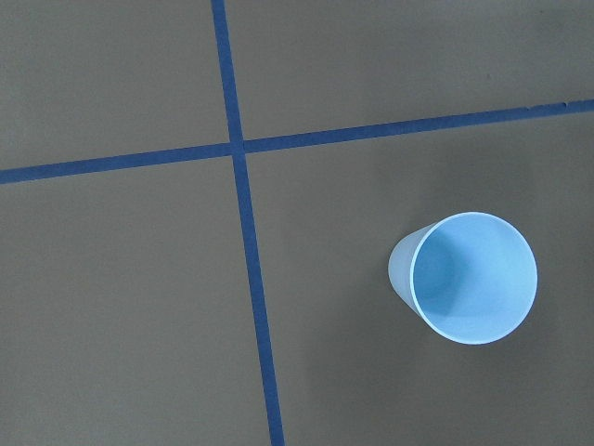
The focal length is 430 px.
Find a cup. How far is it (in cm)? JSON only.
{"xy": [462, 271], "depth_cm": 31.8}
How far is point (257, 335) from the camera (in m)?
0.323
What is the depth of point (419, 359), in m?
0.333
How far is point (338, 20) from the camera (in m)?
0.336
